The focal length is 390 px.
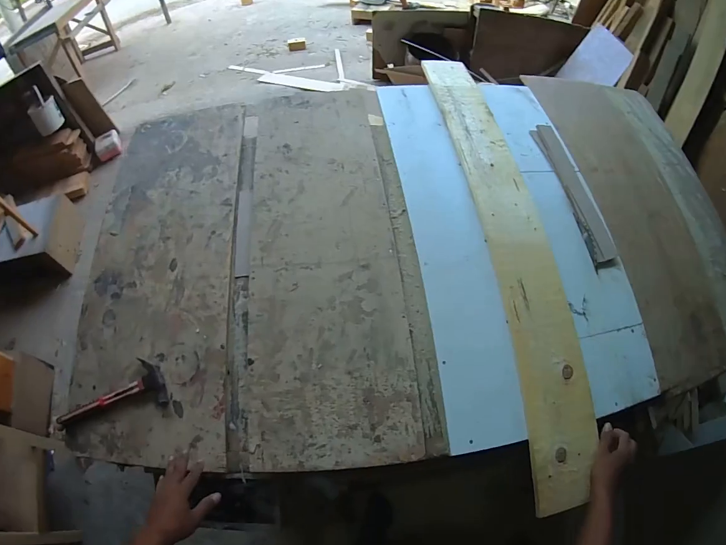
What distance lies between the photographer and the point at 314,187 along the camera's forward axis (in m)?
0.833

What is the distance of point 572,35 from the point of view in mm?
1795

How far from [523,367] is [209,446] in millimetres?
554

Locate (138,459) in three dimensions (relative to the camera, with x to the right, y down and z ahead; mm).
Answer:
(-385, 333, 540)

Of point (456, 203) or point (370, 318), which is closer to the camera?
point (370, 318)

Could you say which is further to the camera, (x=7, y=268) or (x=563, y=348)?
(x=7, y=268)

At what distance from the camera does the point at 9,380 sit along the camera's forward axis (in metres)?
1.044

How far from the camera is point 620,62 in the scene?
4.777ft

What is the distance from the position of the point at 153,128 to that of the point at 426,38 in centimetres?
160.7

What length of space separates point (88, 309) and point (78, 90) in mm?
1833

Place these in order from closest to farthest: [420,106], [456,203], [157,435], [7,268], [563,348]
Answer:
1. [157,435]
2. [563,348]
3. [456,203]
4. [420,106]
5. [7,268]

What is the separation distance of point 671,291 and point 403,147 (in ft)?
2.548

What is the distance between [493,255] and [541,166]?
30.9 centimetres

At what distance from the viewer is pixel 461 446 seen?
58.5 centimetres

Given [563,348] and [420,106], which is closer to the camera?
[563,348]

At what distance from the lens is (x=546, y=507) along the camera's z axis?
1.700ft

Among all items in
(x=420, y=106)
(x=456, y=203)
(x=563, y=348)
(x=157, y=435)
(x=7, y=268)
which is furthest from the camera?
(x=7, y=268)

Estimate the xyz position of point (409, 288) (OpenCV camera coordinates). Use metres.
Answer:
(0.088, 0.030, 0.725)

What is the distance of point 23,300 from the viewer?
153.8 cm

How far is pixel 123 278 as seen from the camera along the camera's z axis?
71.3 centimetres

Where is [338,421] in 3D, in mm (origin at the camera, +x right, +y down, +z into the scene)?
(-36, 243, 600)

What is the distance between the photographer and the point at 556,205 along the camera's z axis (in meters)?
0.800

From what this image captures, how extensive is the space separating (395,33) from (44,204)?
7.077 feet
